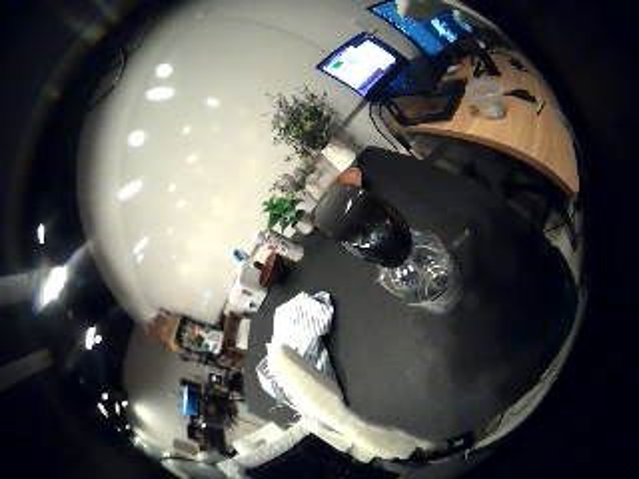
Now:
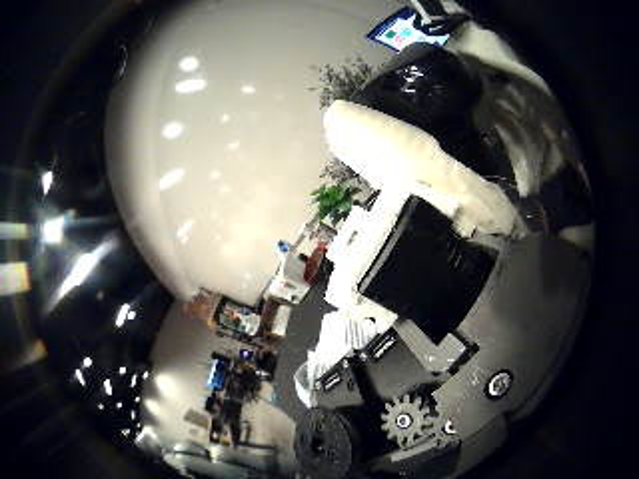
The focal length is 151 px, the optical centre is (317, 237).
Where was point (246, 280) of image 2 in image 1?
[205, 296]
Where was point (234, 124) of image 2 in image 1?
[195, 137]
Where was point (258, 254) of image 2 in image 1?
[214, 270]
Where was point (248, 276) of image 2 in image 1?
[206, 292]
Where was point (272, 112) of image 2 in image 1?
[230, 131]
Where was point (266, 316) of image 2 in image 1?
[229, 331]
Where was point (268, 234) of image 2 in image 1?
[222, 249]
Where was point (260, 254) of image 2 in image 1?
[216, 269]
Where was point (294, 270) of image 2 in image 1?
[250, 278]
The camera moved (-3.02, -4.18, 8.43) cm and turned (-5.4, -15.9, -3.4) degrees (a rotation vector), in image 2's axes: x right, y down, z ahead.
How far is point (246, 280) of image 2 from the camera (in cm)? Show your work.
Same point in image 1: (205, 296)
Lens distortion: too large to triangulate
Depth ≈ 150.2 cm
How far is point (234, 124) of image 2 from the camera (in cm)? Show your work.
Same point in image 1: (195, 137)
Lens distortion: too large to triangulate
Depth ≈ 58.6 cm
